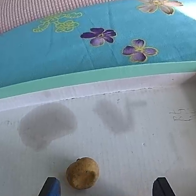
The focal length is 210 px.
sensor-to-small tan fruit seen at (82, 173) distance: 0.148 metres.
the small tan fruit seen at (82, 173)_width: 0.027 metres.
